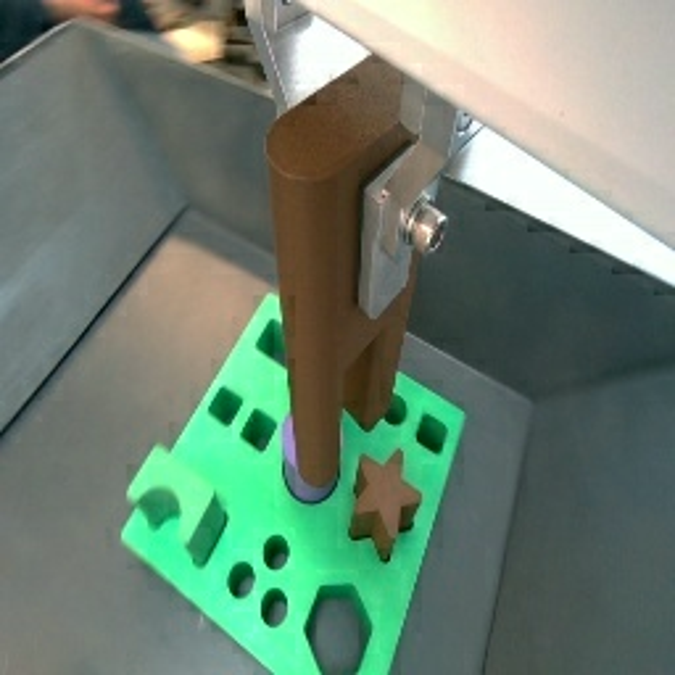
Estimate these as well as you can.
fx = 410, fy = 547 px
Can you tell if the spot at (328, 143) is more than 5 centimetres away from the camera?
yes
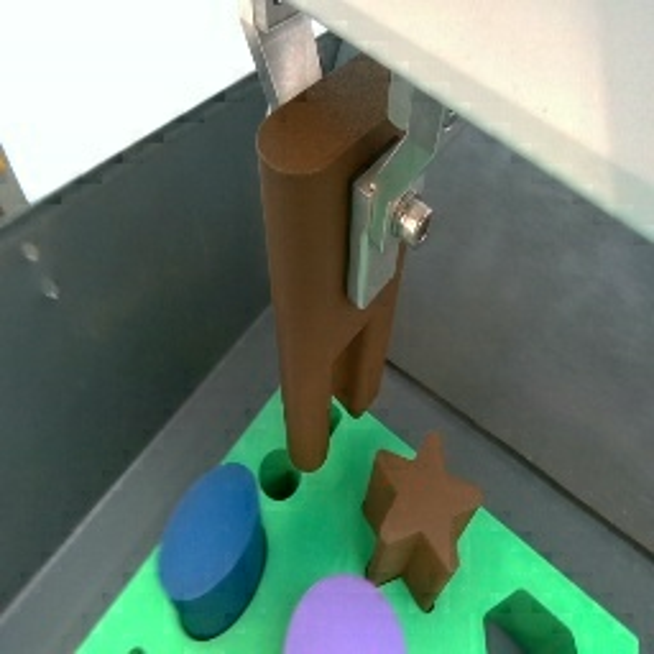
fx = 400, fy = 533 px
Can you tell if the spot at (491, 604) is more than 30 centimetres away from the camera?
no
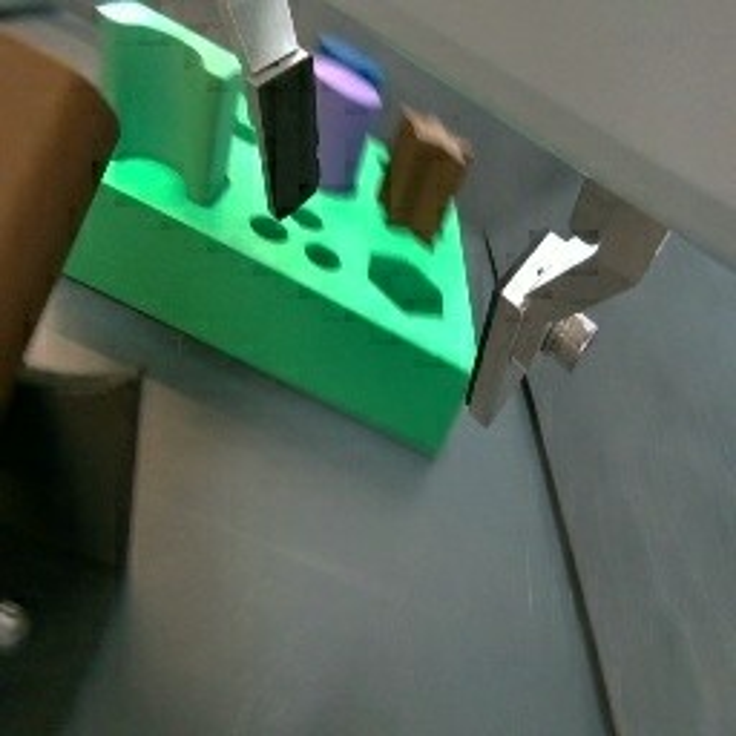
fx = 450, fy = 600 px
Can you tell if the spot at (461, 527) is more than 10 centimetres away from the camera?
yes
